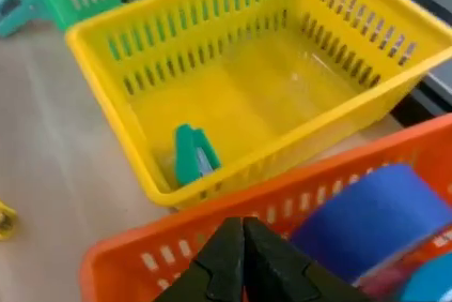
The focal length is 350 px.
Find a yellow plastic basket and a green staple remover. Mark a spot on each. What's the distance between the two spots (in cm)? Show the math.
Yellow plastic basket: at (184, 42), depth ≈ 20.4 cm
Green staple remover: at (192, 153), depth ≈ 17.7 cm
Gap in the image plane ≈ 6.7 cm
Depth gap = 20.4 − 17.7 = 2.7 cm
Distance = √(gap in the image plane² + depth gap²) = √(6.7² + 2.7²) = 7.2 cm
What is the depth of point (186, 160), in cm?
17.6
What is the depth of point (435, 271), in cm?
10.7
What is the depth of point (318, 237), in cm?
11.4
